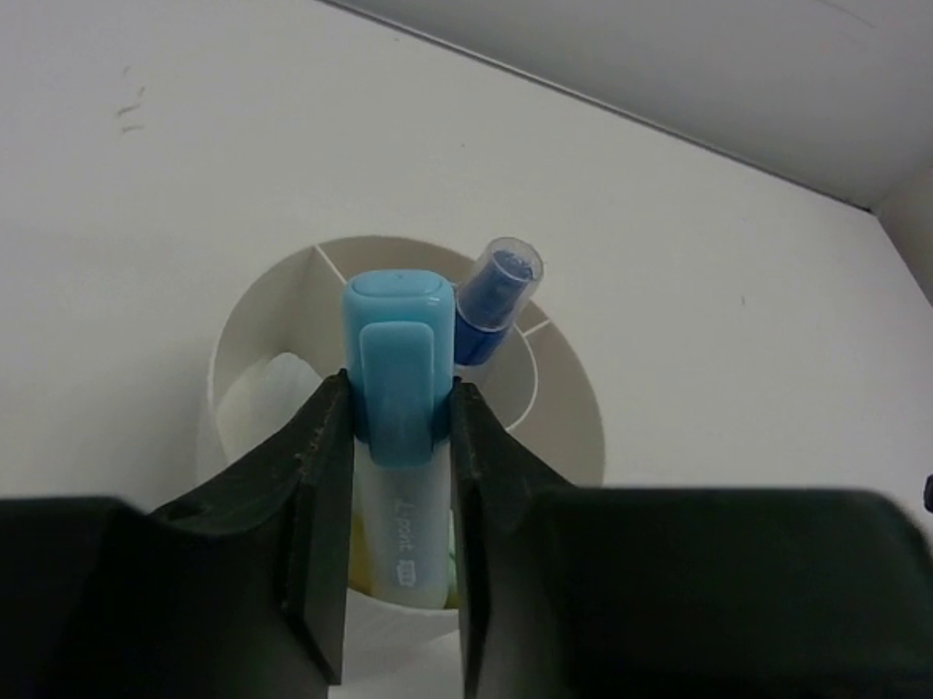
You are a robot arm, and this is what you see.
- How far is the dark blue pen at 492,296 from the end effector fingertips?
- 2.0 in
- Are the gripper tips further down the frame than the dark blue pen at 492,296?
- yes
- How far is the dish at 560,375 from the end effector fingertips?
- 5.0 in
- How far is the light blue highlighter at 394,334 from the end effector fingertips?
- 1.0 in
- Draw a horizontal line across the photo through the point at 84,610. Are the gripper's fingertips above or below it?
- above
